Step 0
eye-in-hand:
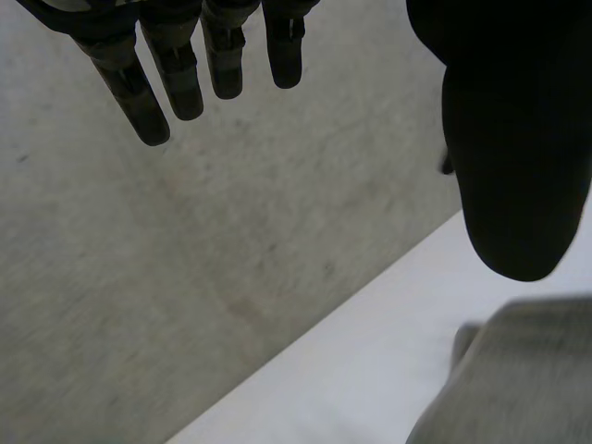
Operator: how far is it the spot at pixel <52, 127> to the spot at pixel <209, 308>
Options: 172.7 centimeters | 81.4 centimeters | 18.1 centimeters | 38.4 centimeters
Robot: 38.4 centimeters
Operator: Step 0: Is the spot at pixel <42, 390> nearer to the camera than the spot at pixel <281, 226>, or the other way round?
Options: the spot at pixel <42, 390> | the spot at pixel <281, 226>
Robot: the spot at pixel <42, 390>
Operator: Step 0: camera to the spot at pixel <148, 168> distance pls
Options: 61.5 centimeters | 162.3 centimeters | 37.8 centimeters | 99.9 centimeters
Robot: 61.5 centimeters
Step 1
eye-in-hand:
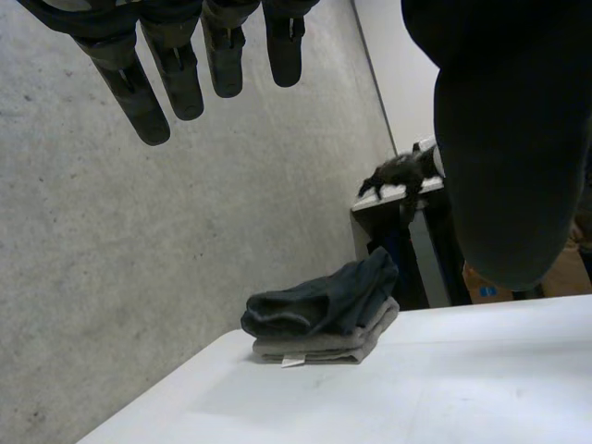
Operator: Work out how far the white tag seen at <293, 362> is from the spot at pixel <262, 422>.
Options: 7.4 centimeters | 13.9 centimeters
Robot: 13.9 centimeters
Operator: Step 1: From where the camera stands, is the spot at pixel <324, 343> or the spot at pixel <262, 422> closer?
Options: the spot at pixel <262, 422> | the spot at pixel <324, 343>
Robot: the spot at pixel <262, 422>
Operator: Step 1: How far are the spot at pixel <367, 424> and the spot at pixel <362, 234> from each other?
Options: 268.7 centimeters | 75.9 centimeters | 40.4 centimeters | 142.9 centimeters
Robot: 142.9 centimeters
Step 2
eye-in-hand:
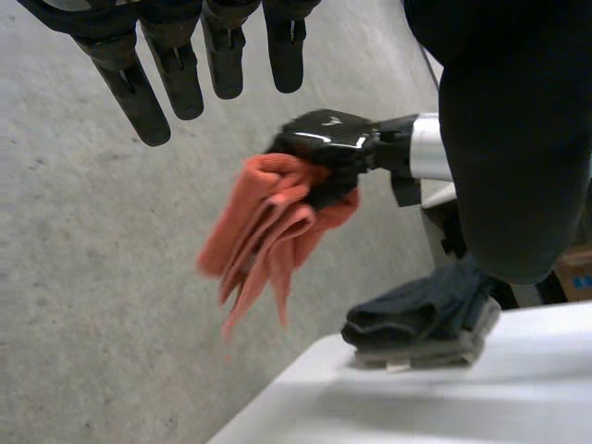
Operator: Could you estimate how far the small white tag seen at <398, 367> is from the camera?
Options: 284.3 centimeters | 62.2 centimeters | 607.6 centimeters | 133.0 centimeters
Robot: 62.2 centimeters
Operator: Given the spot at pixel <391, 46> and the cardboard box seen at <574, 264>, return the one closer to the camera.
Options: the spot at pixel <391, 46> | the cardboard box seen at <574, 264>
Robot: the cardboard box seen at <574, 264>
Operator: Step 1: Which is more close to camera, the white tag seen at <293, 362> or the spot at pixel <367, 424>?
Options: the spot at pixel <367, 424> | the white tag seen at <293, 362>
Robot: the spot at pixel <367, 424>
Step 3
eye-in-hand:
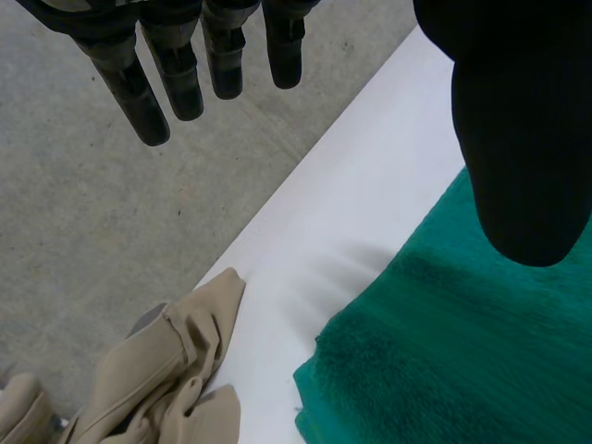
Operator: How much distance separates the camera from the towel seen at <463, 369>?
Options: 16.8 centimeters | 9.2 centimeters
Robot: 16.8 centimeters
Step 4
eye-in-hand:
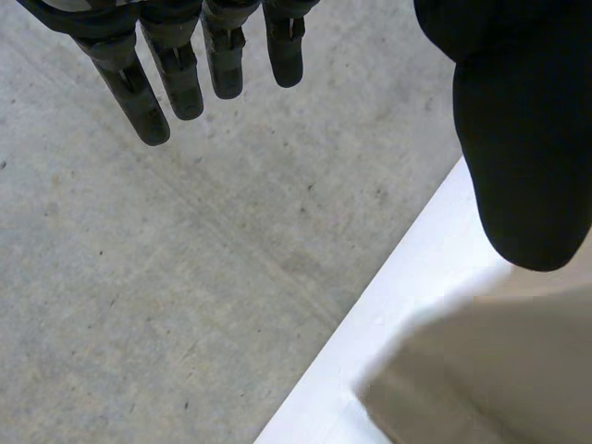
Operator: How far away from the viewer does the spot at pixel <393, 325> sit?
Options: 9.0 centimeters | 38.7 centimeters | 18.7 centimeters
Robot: 38.7 centimeters
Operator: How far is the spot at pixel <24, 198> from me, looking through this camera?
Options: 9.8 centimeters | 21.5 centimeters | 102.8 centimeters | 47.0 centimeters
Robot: 47.0 centimeters
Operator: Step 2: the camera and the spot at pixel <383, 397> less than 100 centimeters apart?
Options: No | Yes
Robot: Yes
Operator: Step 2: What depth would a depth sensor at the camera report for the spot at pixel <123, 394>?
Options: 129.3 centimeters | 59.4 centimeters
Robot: 59.4 centimeters
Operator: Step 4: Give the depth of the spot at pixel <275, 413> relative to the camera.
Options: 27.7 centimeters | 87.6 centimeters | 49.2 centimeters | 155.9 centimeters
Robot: 49.2 centimeters
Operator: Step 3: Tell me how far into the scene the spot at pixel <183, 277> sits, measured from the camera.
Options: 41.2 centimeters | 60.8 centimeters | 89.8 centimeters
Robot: 60.8 centimeters
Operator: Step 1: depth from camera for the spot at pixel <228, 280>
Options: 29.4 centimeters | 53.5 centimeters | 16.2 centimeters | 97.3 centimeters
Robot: 97.3 centimeters
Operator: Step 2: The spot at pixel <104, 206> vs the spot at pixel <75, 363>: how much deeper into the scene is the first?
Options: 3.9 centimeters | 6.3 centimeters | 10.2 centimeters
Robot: 10.2 centimeters
